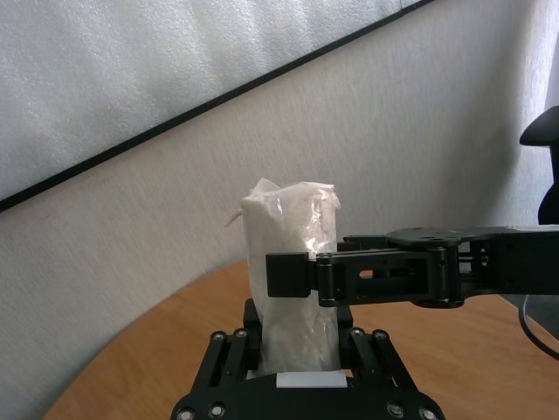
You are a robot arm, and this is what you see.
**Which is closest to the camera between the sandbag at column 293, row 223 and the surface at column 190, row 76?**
the sandbag at column 293, row 223

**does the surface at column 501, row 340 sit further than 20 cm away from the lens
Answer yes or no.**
yes

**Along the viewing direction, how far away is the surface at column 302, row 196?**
roughly 15.8 cm

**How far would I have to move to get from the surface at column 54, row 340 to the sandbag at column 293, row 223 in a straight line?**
roughly 48.9 cm

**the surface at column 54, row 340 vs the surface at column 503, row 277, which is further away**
the surface at column 54, row 340

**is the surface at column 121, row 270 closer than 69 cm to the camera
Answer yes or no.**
yes

